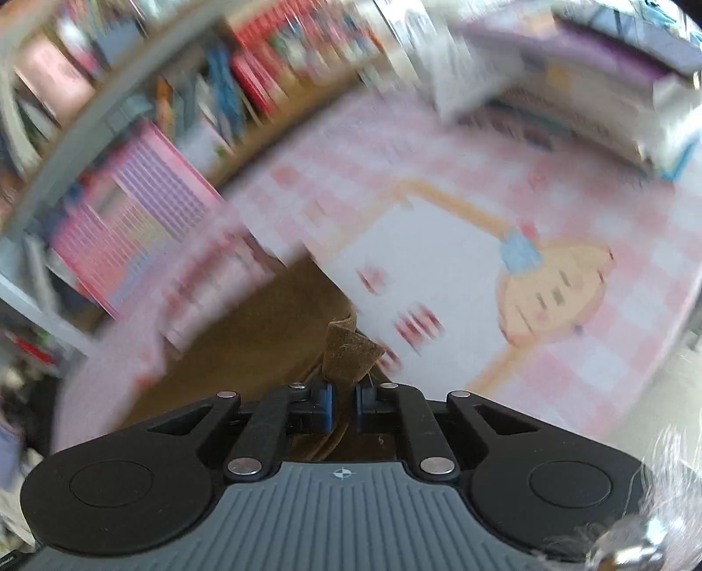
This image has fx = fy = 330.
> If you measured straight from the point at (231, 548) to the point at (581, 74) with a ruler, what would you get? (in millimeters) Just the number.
308
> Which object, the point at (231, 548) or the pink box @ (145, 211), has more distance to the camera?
pink box @ (145, 211)
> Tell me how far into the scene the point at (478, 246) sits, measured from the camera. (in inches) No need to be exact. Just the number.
9
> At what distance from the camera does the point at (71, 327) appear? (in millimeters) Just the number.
530
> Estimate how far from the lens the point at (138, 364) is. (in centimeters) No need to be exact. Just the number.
40
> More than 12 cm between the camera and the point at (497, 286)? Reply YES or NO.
YES
